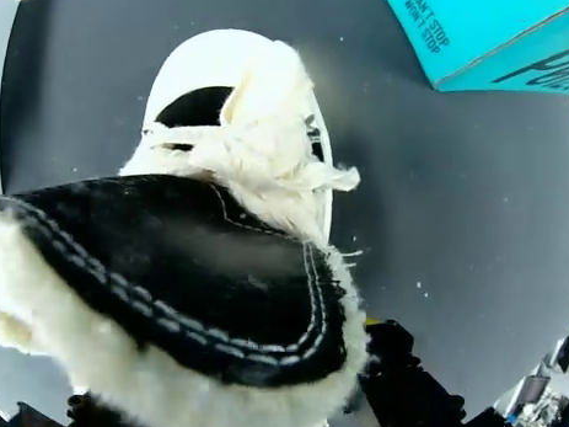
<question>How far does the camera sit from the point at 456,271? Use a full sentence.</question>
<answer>The estimated depth of the point at 456,271 from the camera is 0.171 m.</answer>
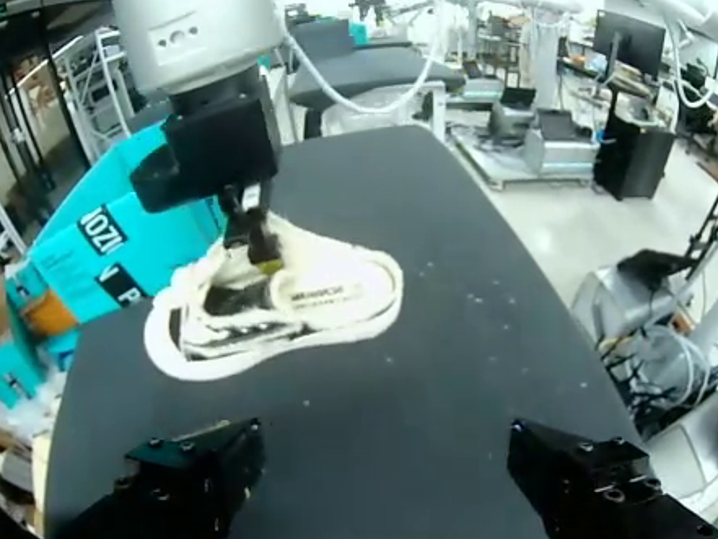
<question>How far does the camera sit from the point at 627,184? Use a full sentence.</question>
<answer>The estimated depth of the point at 627,184 from the camera is 1.626 m.</answer>
